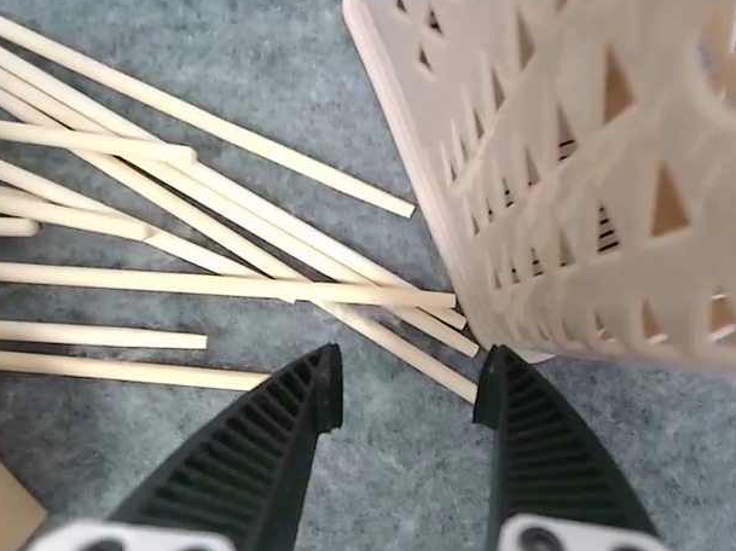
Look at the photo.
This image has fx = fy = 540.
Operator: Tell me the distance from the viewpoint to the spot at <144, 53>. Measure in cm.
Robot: 18.1 centimetres from the camera.
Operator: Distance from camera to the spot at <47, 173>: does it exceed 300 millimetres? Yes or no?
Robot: no
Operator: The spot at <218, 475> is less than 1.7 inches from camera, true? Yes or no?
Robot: no
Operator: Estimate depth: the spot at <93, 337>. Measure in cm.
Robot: The depth is 16.1 centimetres.
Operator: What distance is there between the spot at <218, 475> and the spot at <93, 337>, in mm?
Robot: Straight line: 91 millimetres.
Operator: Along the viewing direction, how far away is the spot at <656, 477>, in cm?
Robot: 16.4 centimetres, roughly.
